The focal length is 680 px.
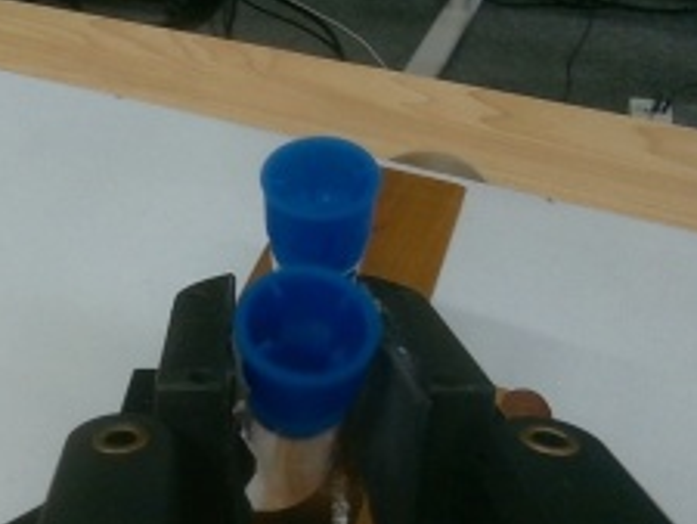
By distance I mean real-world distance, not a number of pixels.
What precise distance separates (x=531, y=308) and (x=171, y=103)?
0.701 feet

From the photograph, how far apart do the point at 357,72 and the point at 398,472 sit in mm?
323

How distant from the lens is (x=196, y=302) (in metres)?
0.091

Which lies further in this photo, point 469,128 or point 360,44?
point 360,44

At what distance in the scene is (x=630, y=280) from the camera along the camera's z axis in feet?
0.845

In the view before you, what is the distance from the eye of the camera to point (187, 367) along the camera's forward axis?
0.248ft

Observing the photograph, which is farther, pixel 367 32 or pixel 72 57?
pixel 367 32

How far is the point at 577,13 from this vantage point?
1668 millimetres

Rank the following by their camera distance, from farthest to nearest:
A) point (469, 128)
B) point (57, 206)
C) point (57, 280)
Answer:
point (469, 128)
point (57, 206)
point (57, 280)

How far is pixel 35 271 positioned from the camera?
24.1cm

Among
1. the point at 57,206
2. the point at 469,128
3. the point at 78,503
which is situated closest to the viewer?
the point at 78,503

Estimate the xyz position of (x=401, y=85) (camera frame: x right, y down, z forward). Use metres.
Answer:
(0.026, -0.093, 0.371)

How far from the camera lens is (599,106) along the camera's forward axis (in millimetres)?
1426

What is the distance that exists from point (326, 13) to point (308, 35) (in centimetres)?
10.4

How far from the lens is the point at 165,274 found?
0.244 m

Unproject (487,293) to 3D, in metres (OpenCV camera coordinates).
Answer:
(0.047, 0.011, 0.248)

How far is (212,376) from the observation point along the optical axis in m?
0.074

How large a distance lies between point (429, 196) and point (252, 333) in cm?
8.2

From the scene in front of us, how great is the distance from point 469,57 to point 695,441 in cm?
141.6

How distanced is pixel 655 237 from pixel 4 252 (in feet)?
0.809

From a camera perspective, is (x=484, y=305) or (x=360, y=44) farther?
(x=360, y=44)

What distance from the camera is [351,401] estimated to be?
8.6 centimetres

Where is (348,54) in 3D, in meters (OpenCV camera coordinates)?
(-0.007, -0.460, 1.548)
